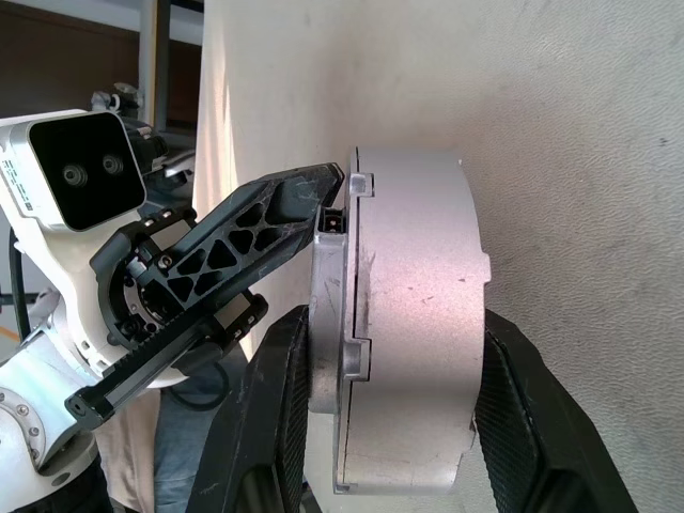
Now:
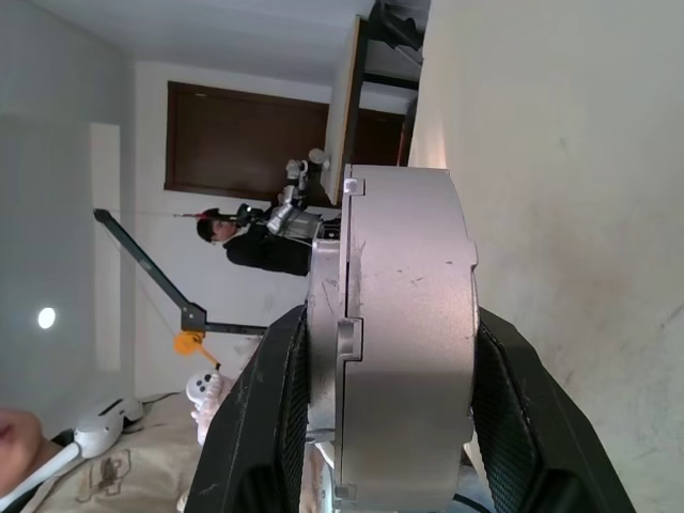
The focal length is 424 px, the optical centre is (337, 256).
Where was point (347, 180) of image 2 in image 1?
on the gripper
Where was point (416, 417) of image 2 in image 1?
moved
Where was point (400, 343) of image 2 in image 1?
moved
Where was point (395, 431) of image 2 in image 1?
moved
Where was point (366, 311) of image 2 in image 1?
moved
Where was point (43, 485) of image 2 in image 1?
out of view
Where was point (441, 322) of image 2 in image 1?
moved
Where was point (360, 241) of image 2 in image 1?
moved
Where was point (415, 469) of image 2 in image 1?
moved
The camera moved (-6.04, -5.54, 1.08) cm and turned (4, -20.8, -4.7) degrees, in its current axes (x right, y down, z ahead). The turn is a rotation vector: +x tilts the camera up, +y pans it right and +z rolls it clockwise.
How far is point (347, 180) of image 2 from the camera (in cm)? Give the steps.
Match in image 1: it moves with the camera, so can't triangulate
Depth ≈ 9.9 cm
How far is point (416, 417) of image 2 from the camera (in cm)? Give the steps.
Match in image 1: it moved, so can't triangulate
Depth ≈ 7.9 cm
